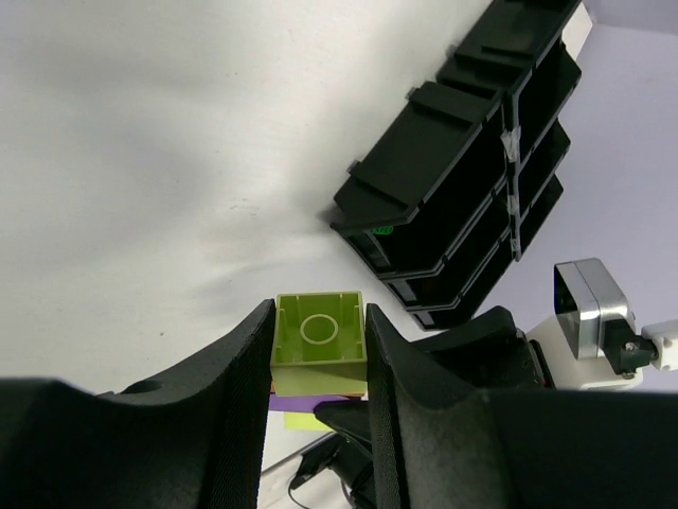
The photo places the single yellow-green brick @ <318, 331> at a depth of 14.4 cm.
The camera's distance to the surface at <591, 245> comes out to 67.1 cm.
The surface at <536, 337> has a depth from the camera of 25.1 cm.
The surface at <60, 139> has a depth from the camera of 20.3 cm.
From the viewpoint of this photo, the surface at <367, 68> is 32.9 cm away.
